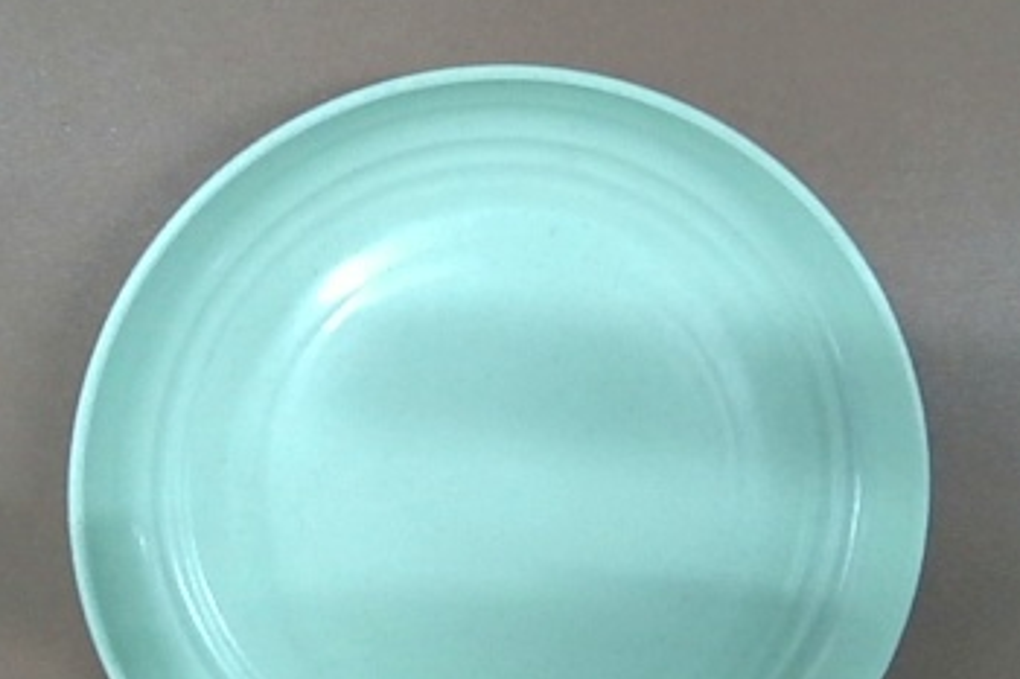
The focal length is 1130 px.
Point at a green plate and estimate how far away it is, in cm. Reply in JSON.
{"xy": [499, 386], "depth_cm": 27.9}
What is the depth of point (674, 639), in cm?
28.7
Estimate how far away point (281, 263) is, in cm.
26.7
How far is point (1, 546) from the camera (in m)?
0.277
